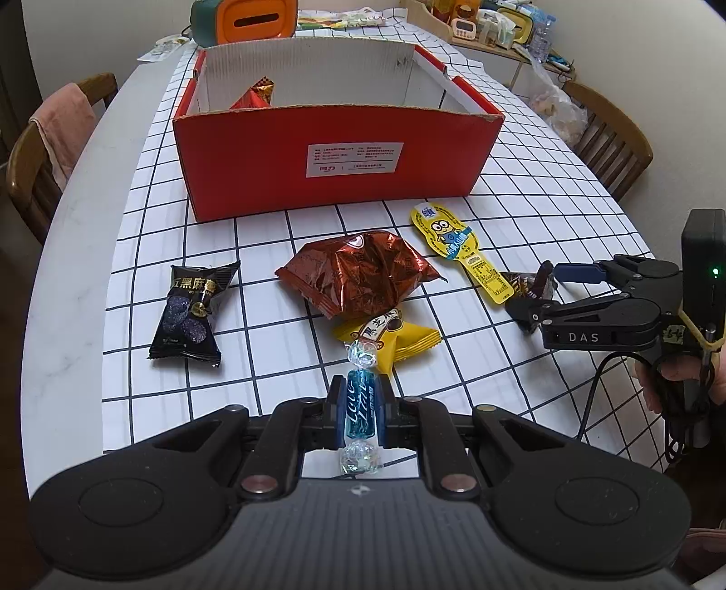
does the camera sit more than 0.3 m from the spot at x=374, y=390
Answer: no
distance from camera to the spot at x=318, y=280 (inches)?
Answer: About 8.5 in.
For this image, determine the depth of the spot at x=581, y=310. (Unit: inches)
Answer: 7.9 in.
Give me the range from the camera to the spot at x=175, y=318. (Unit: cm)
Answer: The spot at x=175, y=318 sits about 20.6 cm away.
